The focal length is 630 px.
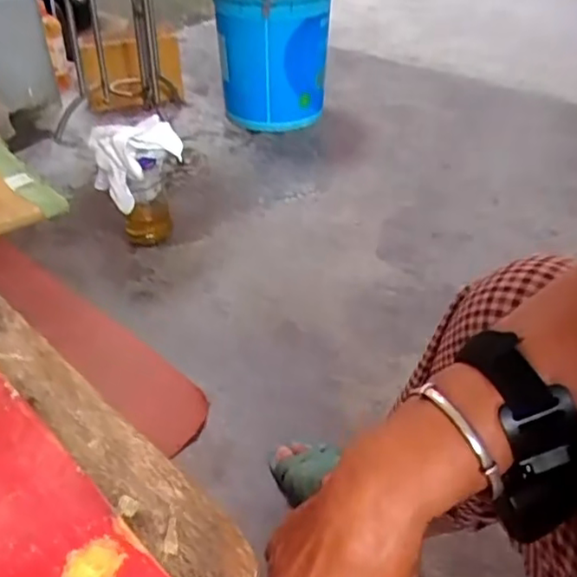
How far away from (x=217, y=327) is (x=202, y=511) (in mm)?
742

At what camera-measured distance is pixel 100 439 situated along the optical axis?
11.98 inches

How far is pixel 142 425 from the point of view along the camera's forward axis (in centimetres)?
87.8

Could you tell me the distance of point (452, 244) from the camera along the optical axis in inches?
47.79

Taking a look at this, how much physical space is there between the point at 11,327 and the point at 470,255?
97.9cm

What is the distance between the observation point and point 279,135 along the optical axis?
160.9 cm

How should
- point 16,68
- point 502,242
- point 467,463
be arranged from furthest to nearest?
point 16,68, point 502,242, point 467,463

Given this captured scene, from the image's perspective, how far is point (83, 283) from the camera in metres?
1.126

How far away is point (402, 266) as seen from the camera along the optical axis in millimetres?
1154

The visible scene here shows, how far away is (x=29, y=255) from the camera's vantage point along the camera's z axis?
1.204 metres

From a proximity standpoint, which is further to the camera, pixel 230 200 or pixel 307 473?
pixel 230 200

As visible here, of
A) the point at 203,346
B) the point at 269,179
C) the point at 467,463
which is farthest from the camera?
the point at 269,179

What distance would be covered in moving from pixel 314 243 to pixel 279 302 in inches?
9.56

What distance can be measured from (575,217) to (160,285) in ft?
2.847

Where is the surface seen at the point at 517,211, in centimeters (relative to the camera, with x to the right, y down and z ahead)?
(47.8, -16.0, 130.7)

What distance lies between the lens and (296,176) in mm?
1431

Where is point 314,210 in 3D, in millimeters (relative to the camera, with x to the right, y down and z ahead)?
(56, -163, 1323)

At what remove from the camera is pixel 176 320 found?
103.5 cm

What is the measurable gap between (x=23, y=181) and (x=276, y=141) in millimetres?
786

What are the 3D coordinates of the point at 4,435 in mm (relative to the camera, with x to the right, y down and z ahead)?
(-132, 69, 292)

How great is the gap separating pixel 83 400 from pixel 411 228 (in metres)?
1.020

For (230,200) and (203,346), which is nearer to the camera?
(203,346)

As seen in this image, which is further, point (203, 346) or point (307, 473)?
point (203, 346)
